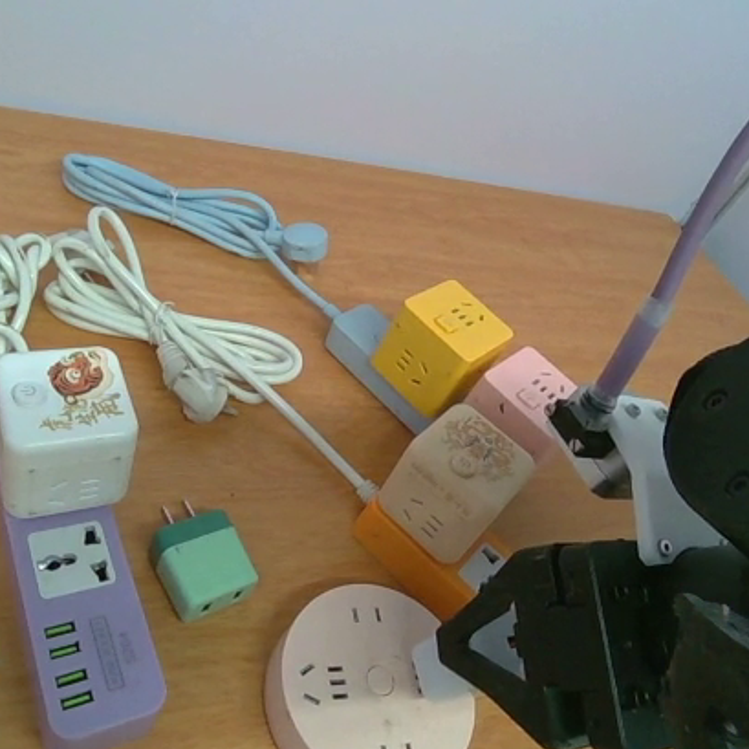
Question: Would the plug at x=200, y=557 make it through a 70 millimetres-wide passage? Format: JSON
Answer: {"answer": true}

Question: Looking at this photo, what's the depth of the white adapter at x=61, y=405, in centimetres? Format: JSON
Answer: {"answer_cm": 31.1}

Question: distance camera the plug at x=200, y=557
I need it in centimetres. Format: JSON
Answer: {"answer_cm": 35.7}

